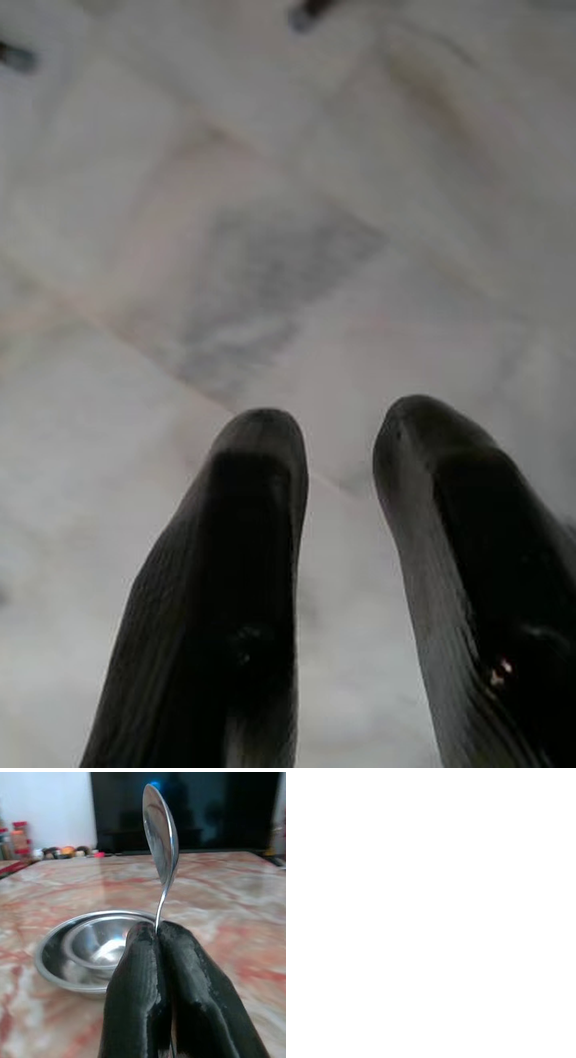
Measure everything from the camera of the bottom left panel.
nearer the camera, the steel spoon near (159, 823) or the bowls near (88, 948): steel spoon
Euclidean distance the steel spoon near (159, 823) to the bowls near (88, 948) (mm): 228
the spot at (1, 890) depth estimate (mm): 658
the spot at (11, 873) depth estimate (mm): 1013
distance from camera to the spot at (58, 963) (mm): 270
